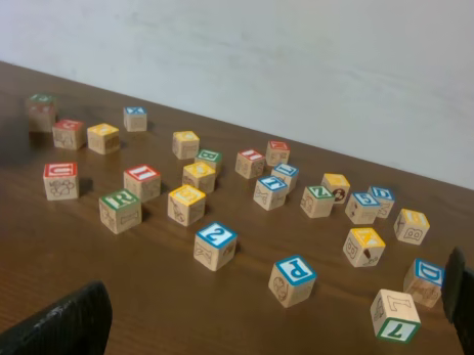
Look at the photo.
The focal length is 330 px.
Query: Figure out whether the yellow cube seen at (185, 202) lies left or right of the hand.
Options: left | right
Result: left
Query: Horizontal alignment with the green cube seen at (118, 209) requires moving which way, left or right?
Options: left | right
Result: left
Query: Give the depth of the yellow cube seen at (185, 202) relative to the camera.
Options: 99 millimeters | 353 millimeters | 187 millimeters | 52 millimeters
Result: 353 millimeters
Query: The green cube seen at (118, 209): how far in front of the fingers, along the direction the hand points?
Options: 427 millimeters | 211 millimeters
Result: 211 millimeters
